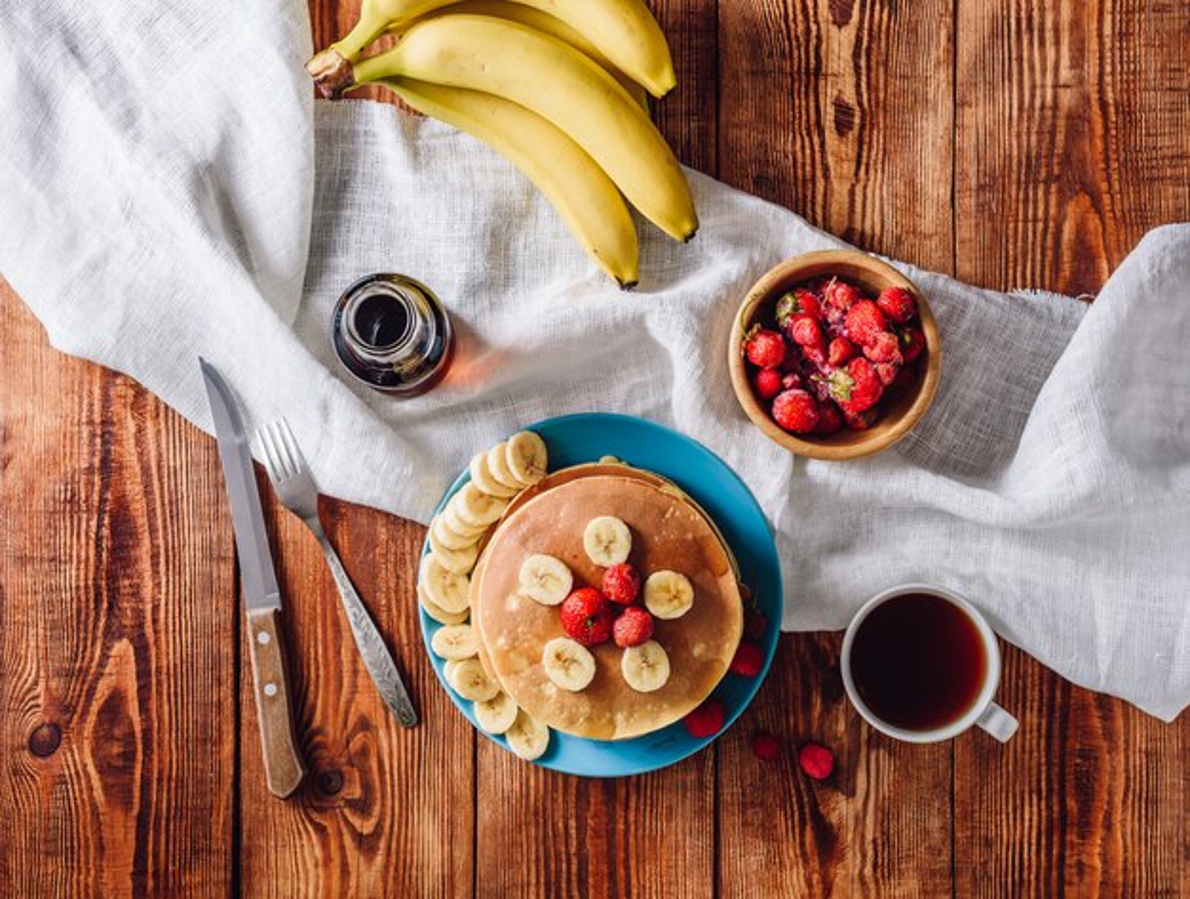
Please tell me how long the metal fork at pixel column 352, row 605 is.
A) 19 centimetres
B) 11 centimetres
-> A
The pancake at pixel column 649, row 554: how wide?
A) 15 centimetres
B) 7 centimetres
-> A
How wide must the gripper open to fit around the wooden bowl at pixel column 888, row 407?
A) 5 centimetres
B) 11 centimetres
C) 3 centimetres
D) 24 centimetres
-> B
